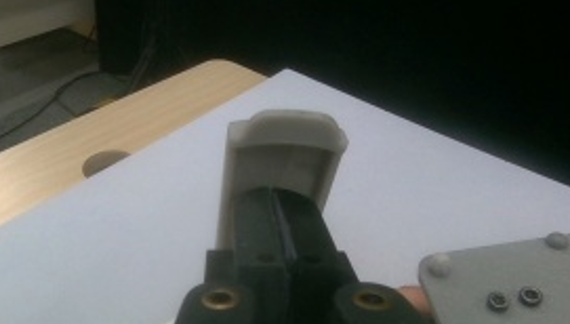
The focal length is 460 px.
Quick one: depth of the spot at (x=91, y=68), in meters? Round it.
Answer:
1.78m
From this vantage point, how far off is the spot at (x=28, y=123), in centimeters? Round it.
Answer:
144cm
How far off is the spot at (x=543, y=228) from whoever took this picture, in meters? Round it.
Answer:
0.39m
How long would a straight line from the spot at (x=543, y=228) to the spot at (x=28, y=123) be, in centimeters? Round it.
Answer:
151cm
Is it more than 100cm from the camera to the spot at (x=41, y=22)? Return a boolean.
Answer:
True
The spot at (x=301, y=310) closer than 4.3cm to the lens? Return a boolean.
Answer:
False
